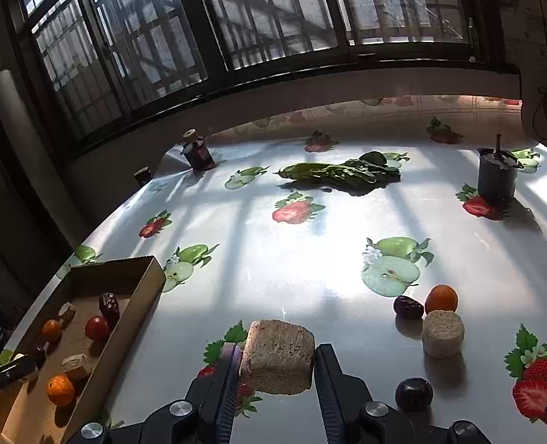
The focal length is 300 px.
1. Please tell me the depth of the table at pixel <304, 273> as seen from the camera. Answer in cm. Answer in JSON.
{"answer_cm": 31.0}
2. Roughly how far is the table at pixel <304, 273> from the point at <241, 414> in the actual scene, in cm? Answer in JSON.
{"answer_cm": 15.9}
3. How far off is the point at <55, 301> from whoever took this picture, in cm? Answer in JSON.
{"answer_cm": 37.3}
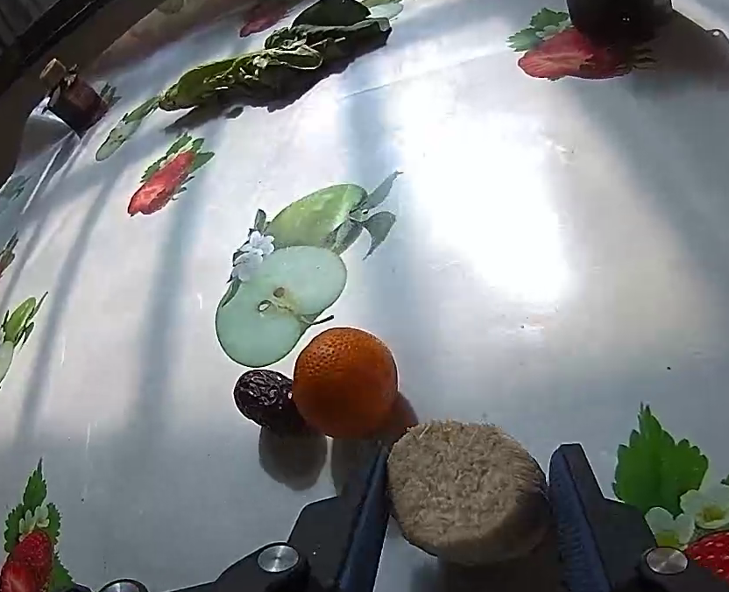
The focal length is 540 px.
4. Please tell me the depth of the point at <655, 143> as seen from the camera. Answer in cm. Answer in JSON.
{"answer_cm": 17.3}
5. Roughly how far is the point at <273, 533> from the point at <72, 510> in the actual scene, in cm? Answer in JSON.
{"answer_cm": 11.6}
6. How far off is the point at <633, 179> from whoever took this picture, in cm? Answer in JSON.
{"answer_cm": 16.8}
